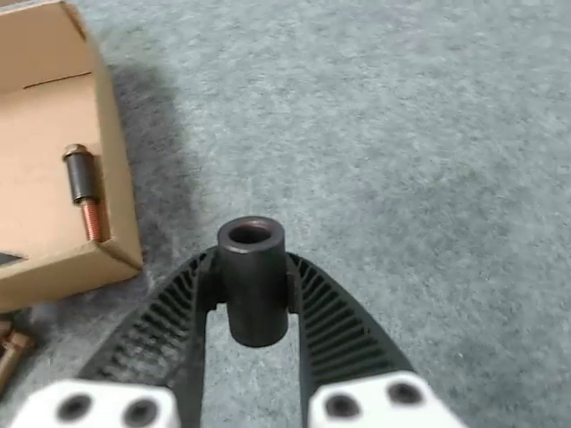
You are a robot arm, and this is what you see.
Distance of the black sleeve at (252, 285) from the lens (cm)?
Roughly 12.2 centimeters.
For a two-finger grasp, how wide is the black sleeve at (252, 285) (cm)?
About 2.0 centimeters.
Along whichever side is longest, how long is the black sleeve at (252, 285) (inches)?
Best guess, 1.7 inches.
